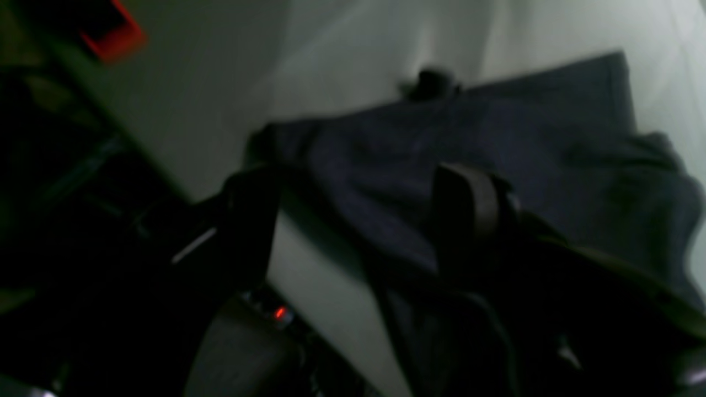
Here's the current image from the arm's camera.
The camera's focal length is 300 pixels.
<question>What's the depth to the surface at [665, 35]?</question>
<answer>0.302 m</answer>
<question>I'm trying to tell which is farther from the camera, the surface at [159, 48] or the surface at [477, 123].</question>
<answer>the surface at [477, 123]</answer>
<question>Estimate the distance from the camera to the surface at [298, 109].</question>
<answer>0.202 m</answer>
